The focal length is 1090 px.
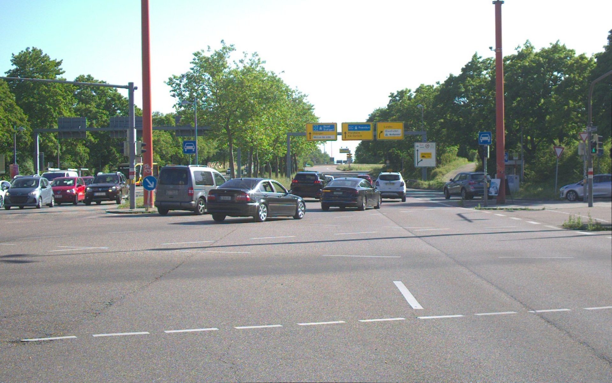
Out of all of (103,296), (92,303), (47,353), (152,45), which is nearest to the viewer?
(47,353)

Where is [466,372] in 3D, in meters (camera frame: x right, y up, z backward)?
(1.29, -1.46, -8.70)

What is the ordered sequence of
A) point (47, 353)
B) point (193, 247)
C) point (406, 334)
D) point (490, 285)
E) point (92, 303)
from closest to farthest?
point (47, 353) → point (406, 334) → point (92, 303) → point (490, 285) → point (193, 247)

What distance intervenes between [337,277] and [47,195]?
36.8 m

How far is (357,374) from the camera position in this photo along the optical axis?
8.64 metres

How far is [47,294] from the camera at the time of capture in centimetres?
1385

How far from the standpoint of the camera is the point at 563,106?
74.9 metres

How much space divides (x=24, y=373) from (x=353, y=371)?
2.61 m

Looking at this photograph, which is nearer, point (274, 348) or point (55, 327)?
point (274, 348)

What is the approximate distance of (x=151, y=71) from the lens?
4783 cm

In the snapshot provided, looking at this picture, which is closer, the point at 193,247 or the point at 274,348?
the point at 274,348

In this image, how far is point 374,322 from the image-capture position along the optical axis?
11500mm

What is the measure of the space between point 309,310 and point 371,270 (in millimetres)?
5141

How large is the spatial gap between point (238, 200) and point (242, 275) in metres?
16.7

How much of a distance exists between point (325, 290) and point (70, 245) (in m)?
9.87

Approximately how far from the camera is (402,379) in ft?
27.5

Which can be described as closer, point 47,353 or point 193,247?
point 47,353

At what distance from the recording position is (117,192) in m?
54.3

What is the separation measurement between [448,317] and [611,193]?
4812 centimetres

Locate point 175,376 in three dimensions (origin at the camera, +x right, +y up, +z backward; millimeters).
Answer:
(-995, -1453, -8486)

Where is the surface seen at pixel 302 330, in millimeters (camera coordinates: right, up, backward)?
(-13, -1426, -11014)

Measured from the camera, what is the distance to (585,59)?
73.7m

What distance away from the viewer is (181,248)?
2216 centimetres
